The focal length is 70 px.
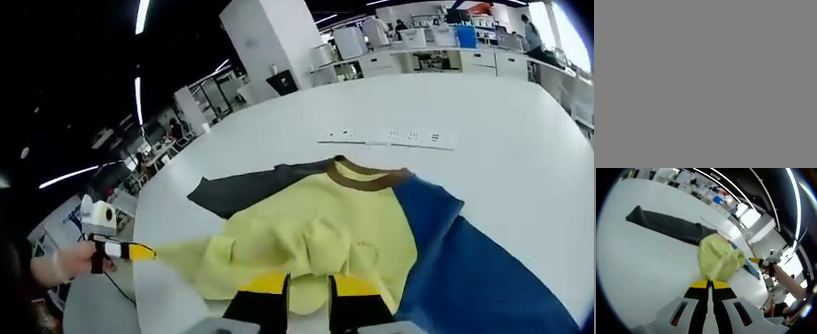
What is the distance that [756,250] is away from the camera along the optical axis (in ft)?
12.860

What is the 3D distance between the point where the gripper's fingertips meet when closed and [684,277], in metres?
0.067

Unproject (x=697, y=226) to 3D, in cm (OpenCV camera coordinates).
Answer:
(-5.5, -10.2, 32.8)

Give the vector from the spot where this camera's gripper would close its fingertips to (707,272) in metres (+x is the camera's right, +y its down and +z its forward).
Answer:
(-0.003, 0.018, 0.083)

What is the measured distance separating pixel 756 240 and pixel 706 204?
13.702 feet

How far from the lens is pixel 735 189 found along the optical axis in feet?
12.320

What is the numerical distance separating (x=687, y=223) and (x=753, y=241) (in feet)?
14.588

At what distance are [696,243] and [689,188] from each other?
7.249 feet

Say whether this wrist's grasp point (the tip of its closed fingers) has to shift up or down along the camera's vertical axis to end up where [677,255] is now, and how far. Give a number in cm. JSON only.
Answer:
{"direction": "up", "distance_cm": 3.4}

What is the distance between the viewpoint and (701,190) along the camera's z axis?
165.4 centimetres

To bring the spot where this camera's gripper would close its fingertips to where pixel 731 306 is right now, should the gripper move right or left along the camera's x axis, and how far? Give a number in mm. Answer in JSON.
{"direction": "right", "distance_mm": 23}

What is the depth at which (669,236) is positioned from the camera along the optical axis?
198mm

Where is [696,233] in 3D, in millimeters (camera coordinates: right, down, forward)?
(-52, -64, 292)

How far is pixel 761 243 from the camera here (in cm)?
378.4

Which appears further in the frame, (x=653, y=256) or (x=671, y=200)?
(x=671, y=200)

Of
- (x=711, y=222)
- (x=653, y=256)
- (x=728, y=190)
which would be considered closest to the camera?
(x=653, y=256)

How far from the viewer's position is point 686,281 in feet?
0.502

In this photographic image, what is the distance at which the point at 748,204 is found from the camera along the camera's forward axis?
4556mm

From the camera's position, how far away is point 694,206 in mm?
500

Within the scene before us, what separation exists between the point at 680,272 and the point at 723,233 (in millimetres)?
418

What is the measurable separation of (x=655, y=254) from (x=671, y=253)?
45mm

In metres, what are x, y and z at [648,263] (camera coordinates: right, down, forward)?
(-0.132, 0.031, 0.115)

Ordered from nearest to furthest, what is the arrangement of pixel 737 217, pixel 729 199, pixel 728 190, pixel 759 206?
1. pixel 737 217
2. pixel 759 206
3. pixel 728 190
4. pixel 729 199

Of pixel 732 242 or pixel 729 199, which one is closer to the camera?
pixel 732 242

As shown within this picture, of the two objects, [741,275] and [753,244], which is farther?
[753,244]

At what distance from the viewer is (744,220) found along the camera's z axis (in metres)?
4.749

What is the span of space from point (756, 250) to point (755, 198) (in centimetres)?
331.8
